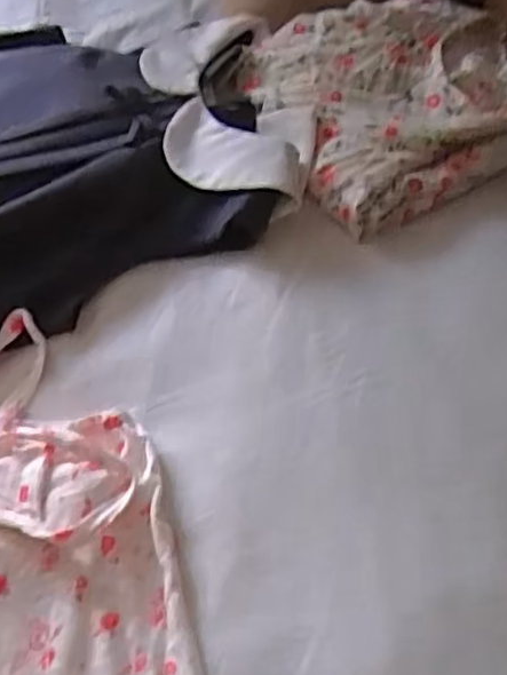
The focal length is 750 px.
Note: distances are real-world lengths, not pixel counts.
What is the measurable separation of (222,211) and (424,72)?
0.723 ft

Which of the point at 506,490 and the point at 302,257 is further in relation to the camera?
the point at 302,257

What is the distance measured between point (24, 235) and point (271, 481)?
0.270 m

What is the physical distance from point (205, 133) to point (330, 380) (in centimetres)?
24.1

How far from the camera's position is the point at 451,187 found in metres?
0.597

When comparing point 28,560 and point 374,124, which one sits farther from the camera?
point 374,124

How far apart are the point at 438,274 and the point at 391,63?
0.695 feet

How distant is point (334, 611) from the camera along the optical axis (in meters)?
0.441

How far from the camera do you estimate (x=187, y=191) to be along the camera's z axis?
1.975 feet

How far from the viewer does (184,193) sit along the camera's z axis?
60.3 centimetres

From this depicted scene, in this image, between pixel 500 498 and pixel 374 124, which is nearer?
pixel 500 498

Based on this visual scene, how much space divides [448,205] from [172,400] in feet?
0.879

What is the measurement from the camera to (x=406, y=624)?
17.06 inches

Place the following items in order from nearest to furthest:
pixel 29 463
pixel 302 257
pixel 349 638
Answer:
pixel 349 638, pixel 29 463, pixel 302 257

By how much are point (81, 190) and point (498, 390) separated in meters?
0.352

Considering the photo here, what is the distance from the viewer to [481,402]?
0.499 metres

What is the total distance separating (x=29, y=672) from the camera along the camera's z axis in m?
0.429

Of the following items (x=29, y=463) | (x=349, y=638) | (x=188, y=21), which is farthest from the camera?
(x=188, y=21)

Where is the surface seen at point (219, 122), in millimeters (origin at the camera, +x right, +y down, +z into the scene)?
(-29, -179, 619)

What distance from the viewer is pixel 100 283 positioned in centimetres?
58.6

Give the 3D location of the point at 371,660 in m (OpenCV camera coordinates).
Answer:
(0.065, 0.177, 0.425)

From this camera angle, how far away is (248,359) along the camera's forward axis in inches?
21.04

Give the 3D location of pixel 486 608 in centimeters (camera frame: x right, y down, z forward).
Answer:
(13.1, 15.1, 43.2)
